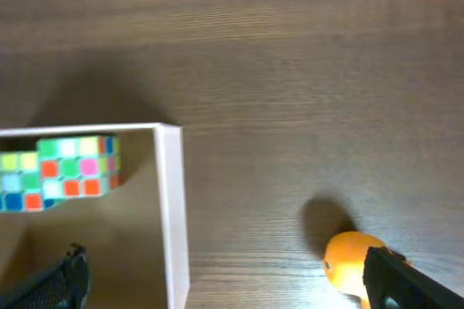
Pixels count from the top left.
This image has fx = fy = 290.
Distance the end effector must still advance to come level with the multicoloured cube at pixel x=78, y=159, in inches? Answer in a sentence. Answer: Along where the gripper points, the separation between its tips and the multicoloured cube at pixel x=78, y=159 is 6.7 in.
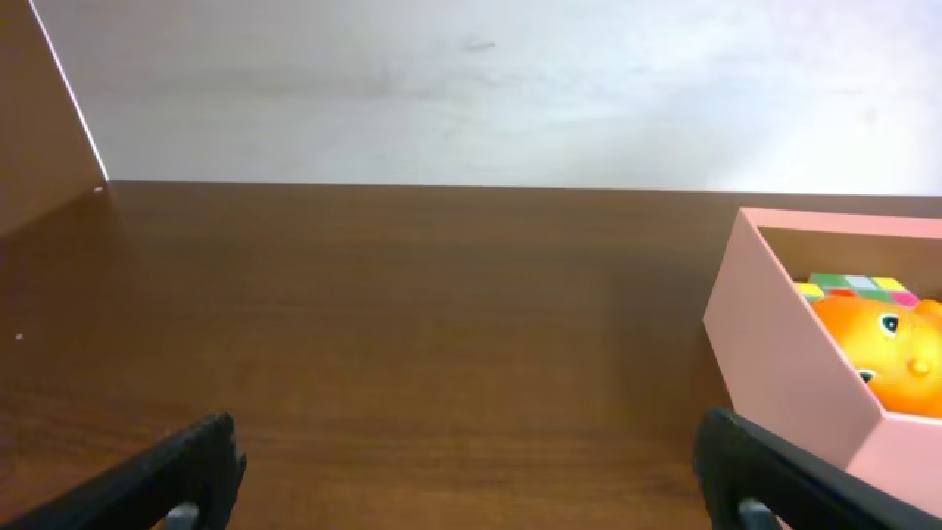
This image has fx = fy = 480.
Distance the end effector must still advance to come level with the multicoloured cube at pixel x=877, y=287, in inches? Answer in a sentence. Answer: Along where the gripper points, the separation between its tips and the multicoloured cube at pixel x=877, y=287 is 8.5 in.
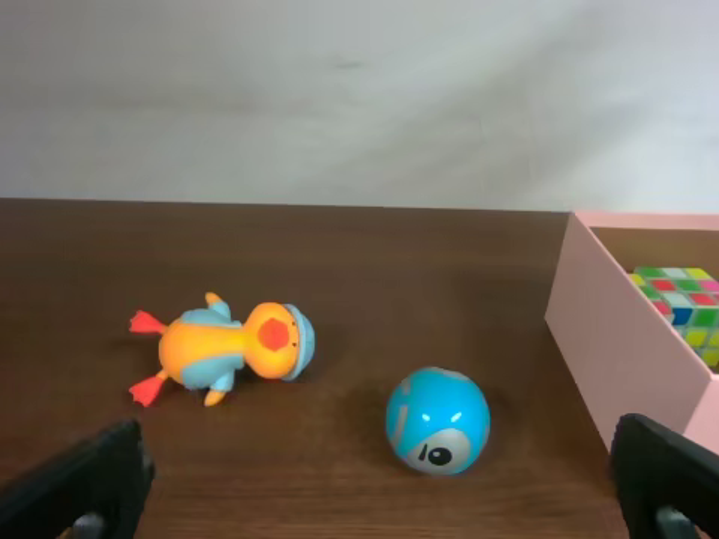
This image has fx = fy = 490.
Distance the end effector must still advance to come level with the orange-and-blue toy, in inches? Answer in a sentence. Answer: Along where the gripper points, the separation between its tips and the orange-and-blue toy is 7.4 in.
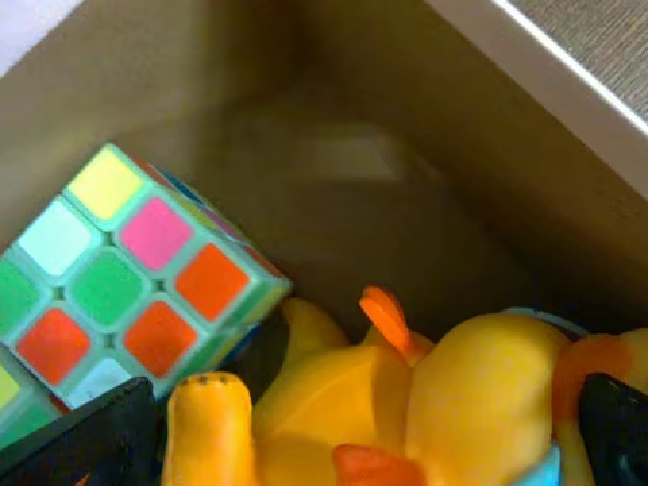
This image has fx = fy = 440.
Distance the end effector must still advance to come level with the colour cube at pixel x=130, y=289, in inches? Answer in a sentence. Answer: Along where the gripper points, the separation between its tips and the colour cube at pixel x=130, y=289 is 1.0 in.
